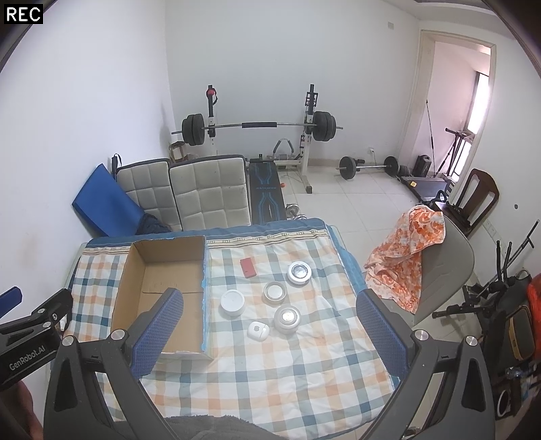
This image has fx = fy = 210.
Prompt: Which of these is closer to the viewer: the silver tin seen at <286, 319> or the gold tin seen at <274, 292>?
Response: silver tin

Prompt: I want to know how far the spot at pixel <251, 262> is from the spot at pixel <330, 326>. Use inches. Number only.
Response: 12.8

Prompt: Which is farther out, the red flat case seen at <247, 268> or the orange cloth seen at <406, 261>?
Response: orange cloth

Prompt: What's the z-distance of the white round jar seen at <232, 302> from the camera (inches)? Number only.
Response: 21.6

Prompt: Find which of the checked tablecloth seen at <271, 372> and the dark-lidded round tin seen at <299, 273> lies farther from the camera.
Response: dark-lidded round tin

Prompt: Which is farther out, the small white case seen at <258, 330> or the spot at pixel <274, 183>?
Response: spot at pixel <274, 183>

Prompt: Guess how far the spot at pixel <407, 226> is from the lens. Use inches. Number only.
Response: 33.8

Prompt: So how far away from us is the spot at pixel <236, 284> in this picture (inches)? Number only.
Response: 24.5

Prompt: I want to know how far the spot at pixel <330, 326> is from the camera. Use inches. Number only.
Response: 20.3

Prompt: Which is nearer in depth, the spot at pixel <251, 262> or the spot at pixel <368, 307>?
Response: spot at pixel <368, 307>

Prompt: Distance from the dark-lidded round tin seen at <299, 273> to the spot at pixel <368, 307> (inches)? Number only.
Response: 21.7

